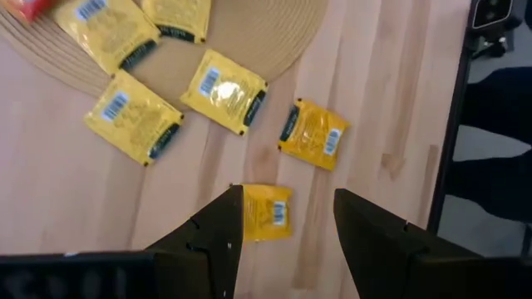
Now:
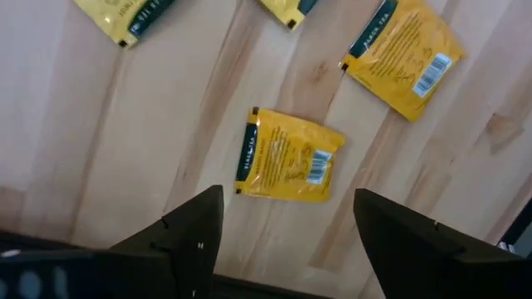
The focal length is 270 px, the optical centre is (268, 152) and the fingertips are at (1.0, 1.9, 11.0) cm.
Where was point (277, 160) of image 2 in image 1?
[251, 214]
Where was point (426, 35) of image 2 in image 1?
[321, 120]
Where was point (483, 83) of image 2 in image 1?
[367, 138]
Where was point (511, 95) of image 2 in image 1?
[388, 141]
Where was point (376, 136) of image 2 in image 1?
[312, 185]
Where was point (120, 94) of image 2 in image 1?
[146, 193]
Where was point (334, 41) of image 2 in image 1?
[268, 135]
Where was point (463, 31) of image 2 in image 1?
[343, 112]
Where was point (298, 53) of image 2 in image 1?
[249, 146]
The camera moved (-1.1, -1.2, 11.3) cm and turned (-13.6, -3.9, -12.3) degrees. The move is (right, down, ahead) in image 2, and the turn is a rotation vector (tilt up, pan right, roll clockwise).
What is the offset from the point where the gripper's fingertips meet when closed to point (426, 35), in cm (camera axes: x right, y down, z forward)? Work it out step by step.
In image 1: (321, 120)
Lens distortion: small
Without the rotation = (321, 120) rotated by (13.6, 3.9, 12.3) degrees = (357, 67)
Disparity in x = 357 - 426 = -69 px
Pixels from centre = 357 - 268 = 89 px
Depth = (focal length * move right - pixels from centre * move ahead) / disparity = (270 * (-1.1) - 89 * 11.3) / (-69) = (-297 - 1005.7) / (-69) = -1302.7 / (-69) = 18.9 cm
Right of the camera ~ 11.2 cm
Down from the camera ~ -8.3 cm
From the fingertips = (right, down, depth) - fingertips = (11.2, -8.3, 18.9) - (1.0, 1.9, 11.0) = (10.2, -10.2, 7.9) cm
Between the fingers? no
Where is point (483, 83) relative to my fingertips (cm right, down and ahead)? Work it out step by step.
In image 1: (367, 138)
Lens distortion: small
Without the rotation = (367, 138) rotated by (13.6, 3.9, 12.3) degrees = (400, 96)
Disparity in x = 400 - 483 = -83 px
Pixels from centre = 400 - 268 = 132 px
Depth = (focal length * move right - pixels from centre * move ahead) / disparity = (270 * (-1.1) - 132 * 11.3) / (-83) = (-297 - 1491.6) / (-83) = -1788.6 / (-83) = 21.5 cm
Right of the camera ~ 17.4 cm
Down from the camera ~ -5.6 cm
From the fingertips = (right, down, depth) - fingertips = (17.4, -5.6, 21.5) - (1.0, 1.9, 11.0) = (16.4, -7.5, 10.5) cm
Between the fingers? no
